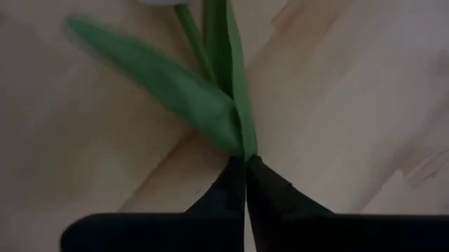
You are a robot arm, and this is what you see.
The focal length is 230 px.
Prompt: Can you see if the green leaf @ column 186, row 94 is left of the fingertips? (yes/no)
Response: yes

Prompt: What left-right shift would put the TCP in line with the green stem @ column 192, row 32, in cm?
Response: Maybe 2.3 centimetres left.

